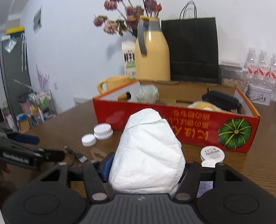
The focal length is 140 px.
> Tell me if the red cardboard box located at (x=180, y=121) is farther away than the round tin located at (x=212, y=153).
yes
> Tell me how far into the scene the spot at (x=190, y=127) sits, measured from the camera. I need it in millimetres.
221 mm
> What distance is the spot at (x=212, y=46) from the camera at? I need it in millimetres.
460 mm
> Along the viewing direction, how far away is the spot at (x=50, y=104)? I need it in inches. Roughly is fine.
65 in
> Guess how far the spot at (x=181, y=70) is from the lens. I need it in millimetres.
578 mm
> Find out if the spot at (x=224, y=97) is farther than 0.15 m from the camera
yes
